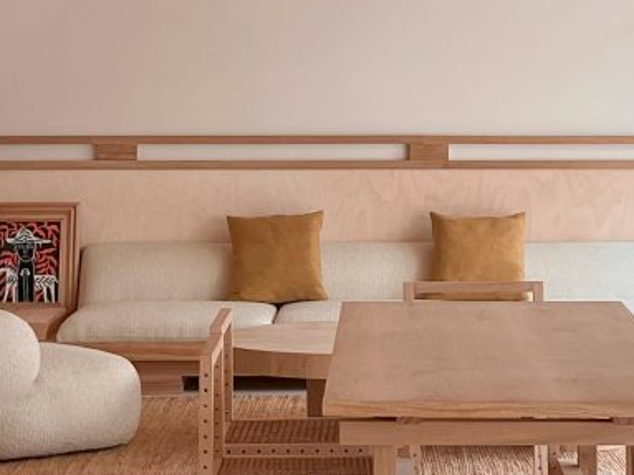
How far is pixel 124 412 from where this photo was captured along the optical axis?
6316 millimetres

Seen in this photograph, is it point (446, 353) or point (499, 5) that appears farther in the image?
point (499, 5)

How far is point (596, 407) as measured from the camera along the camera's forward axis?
3269 mm

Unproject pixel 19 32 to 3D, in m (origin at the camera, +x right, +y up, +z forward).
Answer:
(-1.53, 1.05, 8.03)

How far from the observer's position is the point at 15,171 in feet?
26.6

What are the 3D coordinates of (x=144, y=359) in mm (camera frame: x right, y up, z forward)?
(-788, -560, 7216)

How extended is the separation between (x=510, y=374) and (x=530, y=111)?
454cm

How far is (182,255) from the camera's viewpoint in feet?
26.0

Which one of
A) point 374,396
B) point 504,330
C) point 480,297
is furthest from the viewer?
point 480,297

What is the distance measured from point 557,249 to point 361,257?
991 mm

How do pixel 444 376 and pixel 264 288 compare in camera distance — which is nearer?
pixel 444 376

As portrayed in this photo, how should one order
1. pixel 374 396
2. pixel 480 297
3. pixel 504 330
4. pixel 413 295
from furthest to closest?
pixel 480 297, pixel 413 295, pixel 504 330, pixel 374 396

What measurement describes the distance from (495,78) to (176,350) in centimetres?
219

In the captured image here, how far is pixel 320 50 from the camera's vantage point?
800 centimetres

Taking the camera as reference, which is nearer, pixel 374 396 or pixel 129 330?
pixel 374 396

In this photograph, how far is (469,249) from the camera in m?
7.64

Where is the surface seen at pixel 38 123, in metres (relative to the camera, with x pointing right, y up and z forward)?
(-1.43, 0.59, 8.08)

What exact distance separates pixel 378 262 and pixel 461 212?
0.53 metres

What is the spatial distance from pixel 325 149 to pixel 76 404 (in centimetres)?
237

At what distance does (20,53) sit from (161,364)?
185 cm

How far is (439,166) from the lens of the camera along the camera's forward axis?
7994 mm

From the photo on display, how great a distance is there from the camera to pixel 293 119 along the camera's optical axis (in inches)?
316

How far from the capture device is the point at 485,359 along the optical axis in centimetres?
378
